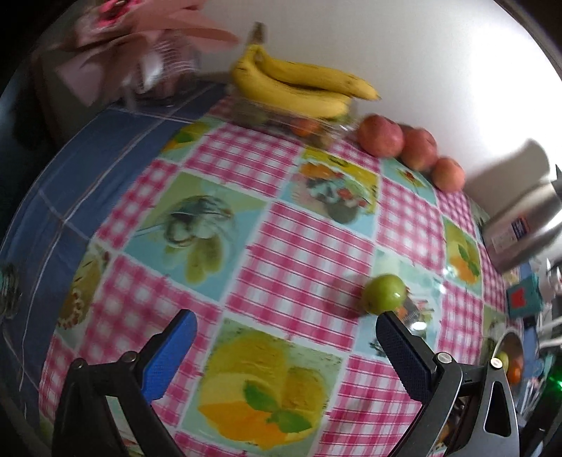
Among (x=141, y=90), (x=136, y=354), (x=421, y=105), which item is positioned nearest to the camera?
(x=136, y=354)

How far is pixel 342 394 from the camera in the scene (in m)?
0.16

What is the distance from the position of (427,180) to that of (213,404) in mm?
452

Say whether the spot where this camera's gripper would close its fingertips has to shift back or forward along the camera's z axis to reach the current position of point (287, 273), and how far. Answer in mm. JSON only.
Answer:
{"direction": "forward", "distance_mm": 70}

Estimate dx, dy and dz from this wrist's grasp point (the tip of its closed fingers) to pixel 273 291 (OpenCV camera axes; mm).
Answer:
(-10, 5, 60)

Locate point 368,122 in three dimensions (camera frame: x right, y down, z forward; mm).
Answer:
(129, -192, 274)

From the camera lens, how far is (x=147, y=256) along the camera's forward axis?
0.18 metres

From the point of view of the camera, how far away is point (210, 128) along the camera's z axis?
10.43 inches

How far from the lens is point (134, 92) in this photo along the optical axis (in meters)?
0.20

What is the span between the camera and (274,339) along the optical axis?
173 millimetres

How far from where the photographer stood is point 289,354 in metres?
0.17

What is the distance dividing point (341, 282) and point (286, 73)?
0.936ft

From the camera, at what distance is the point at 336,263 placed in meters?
0.21

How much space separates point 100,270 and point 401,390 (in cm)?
33.7

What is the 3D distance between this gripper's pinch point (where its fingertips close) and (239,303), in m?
0.06

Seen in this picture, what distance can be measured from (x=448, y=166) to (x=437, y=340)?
292mm

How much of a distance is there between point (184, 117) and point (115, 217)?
0.20 metres

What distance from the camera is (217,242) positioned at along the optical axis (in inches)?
7.84

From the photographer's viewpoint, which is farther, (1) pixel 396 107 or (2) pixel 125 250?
(1) pixel 396 107

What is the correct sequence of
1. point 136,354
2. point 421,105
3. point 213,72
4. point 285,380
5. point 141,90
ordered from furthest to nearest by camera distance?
point 213,72 → point 421,105 → point 141,90 → point 285,380 → point 136,354

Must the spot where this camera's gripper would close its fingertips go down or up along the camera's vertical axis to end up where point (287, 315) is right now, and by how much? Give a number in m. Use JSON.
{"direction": "down", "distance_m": 0.025}

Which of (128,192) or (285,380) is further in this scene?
(128,192)

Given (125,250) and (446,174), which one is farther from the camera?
(446,174)

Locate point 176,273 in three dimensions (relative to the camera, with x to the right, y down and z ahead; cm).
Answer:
(-9.9, 2.3, 17.8)

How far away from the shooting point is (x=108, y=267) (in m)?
0.16

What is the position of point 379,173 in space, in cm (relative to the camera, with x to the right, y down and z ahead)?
(14.3, -11.2, 29.1)

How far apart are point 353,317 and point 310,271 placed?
2.45 inches
